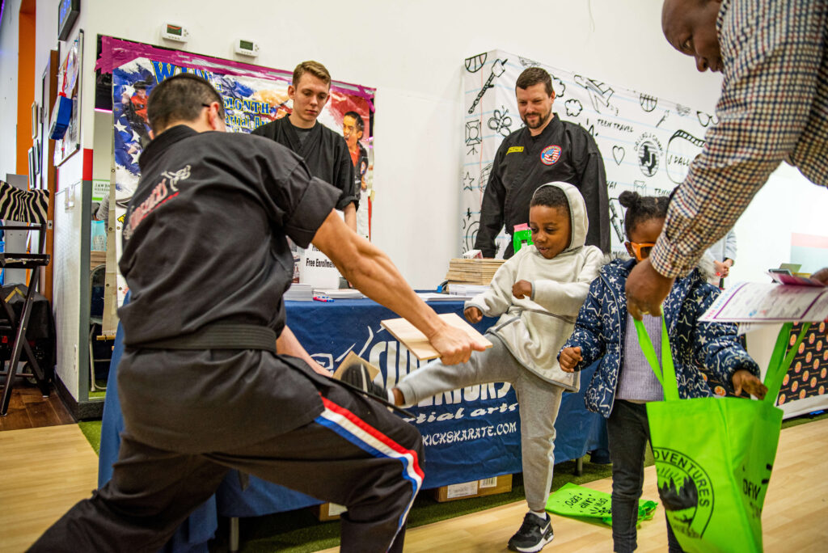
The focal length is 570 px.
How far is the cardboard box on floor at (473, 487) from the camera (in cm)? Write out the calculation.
Opposite edges: (434, 495), (512, 482)
Physical span ≈ 35.5 cm
Span in the image = sqrt((512 - 434)^2 + (495 - 482)^2) = 79 px
Depth = focal length * physical span / span in the image = 570 * 35.5 / 79 = 256.1 cm
